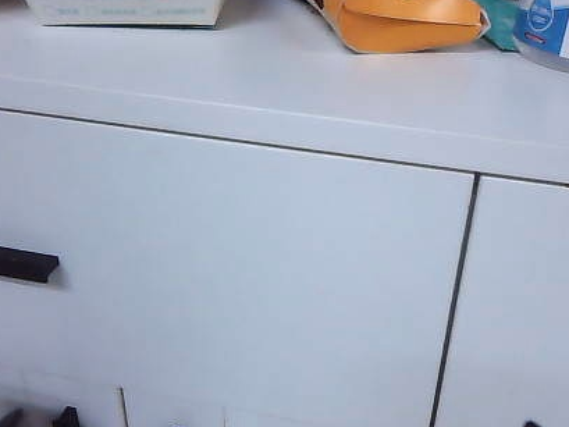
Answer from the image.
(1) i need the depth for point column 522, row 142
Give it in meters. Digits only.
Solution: 0.277
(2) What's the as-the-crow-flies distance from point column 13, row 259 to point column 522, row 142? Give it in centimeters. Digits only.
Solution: 28.3
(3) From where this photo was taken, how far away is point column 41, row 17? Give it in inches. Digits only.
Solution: 15.4
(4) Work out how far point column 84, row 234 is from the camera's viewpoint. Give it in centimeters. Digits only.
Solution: 36.6
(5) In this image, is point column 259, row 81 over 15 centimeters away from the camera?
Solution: Yes
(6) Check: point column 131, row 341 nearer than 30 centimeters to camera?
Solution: No
